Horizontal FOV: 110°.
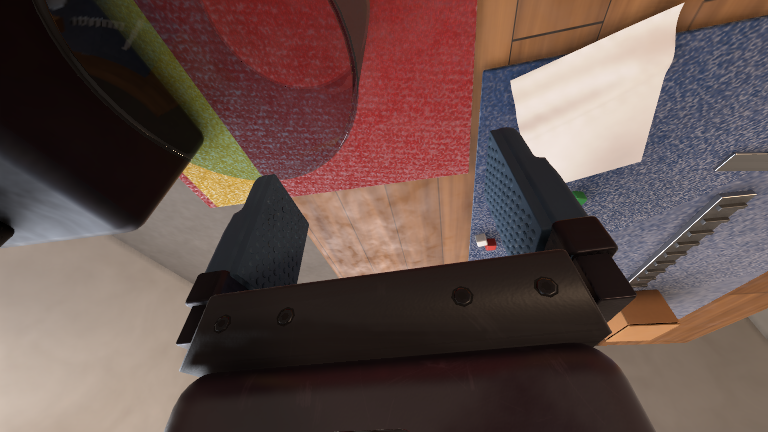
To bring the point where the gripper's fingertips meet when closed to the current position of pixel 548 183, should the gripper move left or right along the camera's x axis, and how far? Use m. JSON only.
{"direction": "right", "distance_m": 0.051}

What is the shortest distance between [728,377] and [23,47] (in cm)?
419.7

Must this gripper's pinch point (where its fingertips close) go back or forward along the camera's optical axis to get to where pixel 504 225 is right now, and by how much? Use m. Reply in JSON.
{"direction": "back", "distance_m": 0.020}

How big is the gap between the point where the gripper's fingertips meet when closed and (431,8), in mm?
244

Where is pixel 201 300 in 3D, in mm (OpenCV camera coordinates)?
(-56, 26, 83)

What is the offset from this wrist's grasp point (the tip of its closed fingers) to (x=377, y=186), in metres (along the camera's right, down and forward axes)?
(-0.012, -0.036, 0.340)

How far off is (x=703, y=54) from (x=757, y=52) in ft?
0.18

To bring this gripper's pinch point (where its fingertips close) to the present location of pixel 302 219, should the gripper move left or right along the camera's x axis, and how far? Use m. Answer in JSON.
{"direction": "left", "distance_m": 0.044}

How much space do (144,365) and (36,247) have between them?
3.527ft

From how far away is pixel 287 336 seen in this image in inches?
2.51

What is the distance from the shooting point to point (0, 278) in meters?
1.40

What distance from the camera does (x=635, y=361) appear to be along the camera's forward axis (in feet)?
8.31

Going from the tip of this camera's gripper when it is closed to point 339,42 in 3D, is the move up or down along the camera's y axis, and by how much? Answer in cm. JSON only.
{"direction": "up", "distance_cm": 17.5}

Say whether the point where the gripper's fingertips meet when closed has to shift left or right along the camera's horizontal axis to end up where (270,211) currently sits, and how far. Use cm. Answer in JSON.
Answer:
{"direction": "left", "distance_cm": 4.8}

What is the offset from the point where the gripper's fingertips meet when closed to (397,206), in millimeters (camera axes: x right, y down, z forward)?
(25, -3, 379)

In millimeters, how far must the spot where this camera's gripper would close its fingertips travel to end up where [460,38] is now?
252

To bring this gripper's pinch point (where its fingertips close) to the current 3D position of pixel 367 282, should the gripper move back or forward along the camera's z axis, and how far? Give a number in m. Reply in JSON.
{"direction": "back", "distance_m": 0.062}

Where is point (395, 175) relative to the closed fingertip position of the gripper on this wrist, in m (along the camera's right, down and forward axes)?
(0.018, -0.051, 0.313)

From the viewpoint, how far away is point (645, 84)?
12.66 inches

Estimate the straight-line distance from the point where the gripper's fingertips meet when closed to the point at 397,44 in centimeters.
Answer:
24.0
